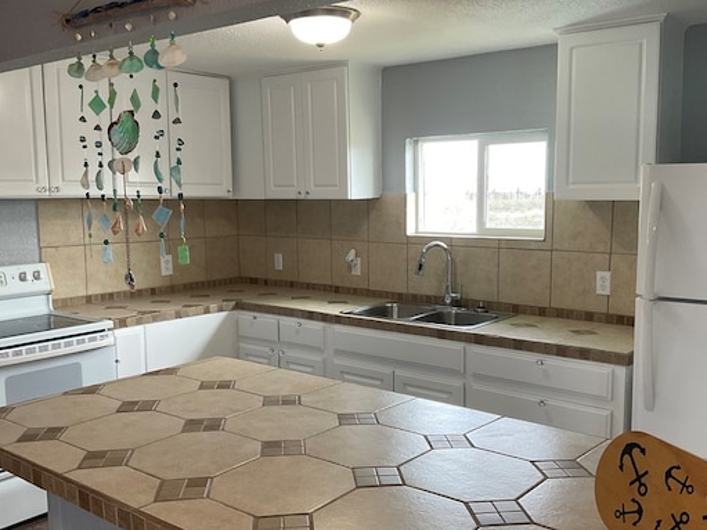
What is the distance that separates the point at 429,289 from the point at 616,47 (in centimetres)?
163

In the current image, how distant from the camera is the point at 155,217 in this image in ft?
5.65

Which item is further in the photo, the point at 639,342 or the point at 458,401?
the point at 458,401

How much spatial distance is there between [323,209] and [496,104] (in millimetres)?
1330

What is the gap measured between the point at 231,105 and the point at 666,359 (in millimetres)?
3019

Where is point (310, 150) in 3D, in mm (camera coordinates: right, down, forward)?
(-248, -665, 4026)

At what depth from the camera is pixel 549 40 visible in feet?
10.8

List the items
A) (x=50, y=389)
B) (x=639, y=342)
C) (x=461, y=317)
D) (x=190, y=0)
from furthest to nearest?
(x=461, y=317), (x=50, y=389), (x=639, y=342), (x=190, y=0)

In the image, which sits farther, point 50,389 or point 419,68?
point 419,68

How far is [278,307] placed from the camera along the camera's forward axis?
3856 millimetres

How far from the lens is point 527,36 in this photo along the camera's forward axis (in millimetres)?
3192

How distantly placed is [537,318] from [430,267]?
74cm

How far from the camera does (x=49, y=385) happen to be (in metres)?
3.13

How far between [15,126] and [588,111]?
8.59 ft

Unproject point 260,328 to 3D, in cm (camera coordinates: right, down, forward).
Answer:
(-53, 37, 395)

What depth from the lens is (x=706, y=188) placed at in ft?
7.65

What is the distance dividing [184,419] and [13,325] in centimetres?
203

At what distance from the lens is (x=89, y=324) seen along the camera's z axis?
3277mm

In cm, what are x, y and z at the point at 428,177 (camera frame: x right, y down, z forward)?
(44, -51, 403)

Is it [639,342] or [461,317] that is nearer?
[639,342]

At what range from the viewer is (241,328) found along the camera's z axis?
13.3ft

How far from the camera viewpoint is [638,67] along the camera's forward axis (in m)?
2.80

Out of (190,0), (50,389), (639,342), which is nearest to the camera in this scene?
(190,0)
